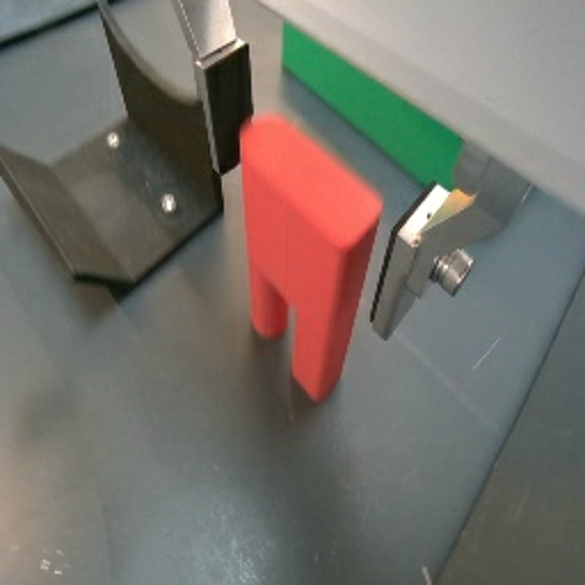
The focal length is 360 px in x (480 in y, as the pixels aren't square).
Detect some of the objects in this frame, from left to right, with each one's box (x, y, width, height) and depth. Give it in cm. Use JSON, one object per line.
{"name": "black metal bracket", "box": [0, 2, 224, 284], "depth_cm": 25.6}
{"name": "red plastic block", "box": [240, 117, 142, 283], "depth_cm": 12.8}
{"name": "green block", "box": [283, 23, 179, 167], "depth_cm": 27.3}

